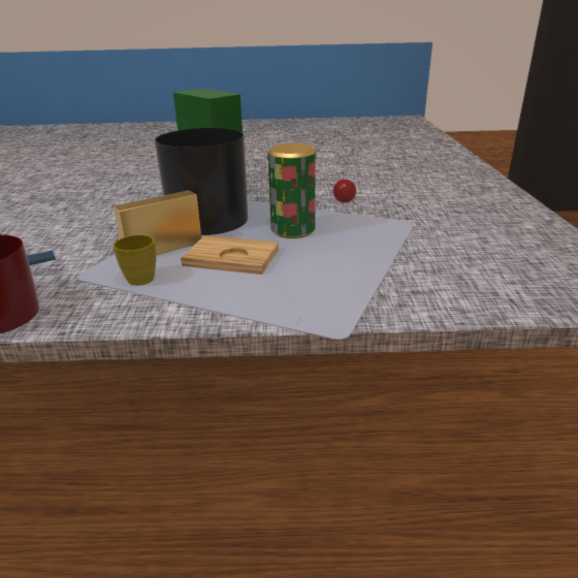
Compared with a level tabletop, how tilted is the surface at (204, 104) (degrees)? 89
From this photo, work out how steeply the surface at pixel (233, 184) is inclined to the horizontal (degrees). 89
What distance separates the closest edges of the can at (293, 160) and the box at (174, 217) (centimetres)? 10.3
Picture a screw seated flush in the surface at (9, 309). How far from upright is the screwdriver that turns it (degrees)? 87
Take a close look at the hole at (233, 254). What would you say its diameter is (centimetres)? 3.8
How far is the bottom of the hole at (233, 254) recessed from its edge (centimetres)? 0.6
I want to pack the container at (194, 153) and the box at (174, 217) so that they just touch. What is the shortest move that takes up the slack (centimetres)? 0.7
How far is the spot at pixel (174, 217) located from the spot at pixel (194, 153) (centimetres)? 9.1
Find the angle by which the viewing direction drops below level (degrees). 29
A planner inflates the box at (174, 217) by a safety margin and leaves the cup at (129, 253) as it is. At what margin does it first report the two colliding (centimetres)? 3.2
